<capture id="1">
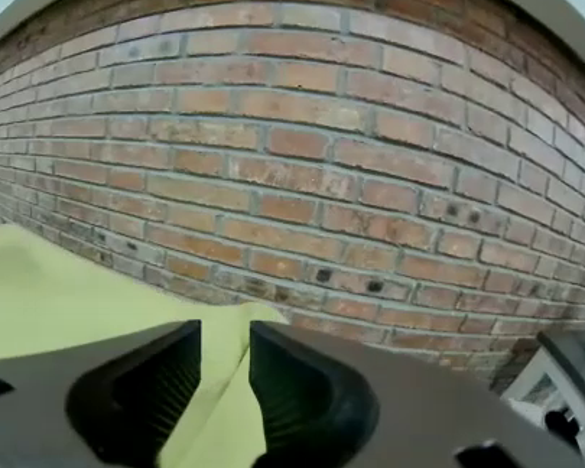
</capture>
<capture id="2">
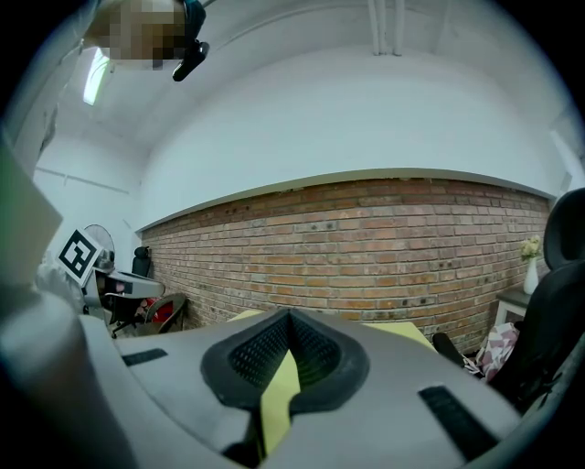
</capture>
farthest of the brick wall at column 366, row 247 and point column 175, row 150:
Point column 175, row 150.
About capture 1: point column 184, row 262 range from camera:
44 cm.
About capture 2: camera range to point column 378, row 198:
64 cm.
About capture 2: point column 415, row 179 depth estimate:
57 cm.
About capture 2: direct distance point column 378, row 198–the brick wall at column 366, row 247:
26 cm.
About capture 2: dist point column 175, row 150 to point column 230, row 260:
152 cm.
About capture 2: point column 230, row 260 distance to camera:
92 cm.
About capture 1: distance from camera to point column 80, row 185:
38 cm.
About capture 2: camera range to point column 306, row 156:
64 cm.
